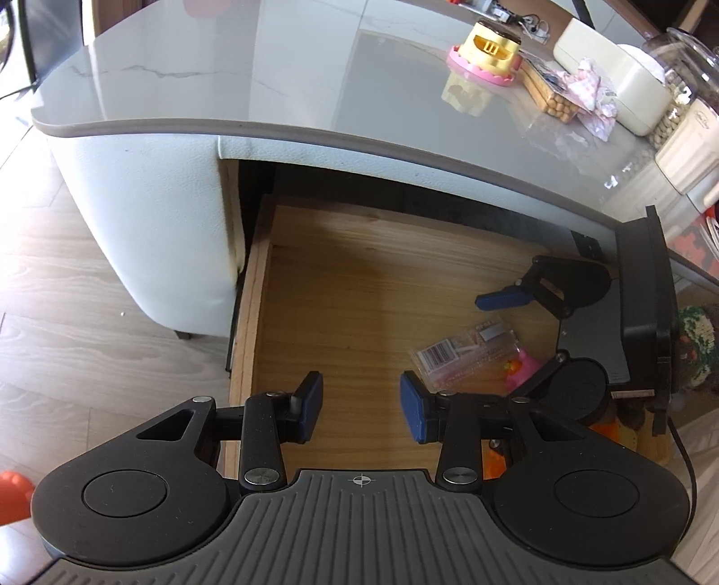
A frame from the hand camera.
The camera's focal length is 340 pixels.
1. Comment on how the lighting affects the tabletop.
Bright light makes clear reflections on the glossy tabletop.
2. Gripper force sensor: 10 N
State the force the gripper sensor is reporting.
10 N
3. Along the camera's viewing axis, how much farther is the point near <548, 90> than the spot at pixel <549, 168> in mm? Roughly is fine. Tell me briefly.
Around 33 millimeters, I think.
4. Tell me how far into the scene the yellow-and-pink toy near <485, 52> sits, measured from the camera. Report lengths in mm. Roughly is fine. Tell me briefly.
Looks like 182 millimeters.
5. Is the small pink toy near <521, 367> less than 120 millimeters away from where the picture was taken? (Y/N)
N.
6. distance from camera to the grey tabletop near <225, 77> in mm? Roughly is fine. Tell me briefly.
121 millimeters or so.
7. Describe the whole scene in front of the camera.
A black gripper with blue-tipped fingers reaches over an open wooden drawer holding a clear plastic package and a few colourful items. Above the drawer is a glossy grey tabletop with a yellow and pink toy, a packet and some containers on it. A second, similar gripper reaches in from the right, and pale wood-look flooring shows on the left.
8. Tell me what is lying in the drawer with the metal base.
The drawer's base is wooden, not metal; a clear plastic package and a pink item are among the things in it.
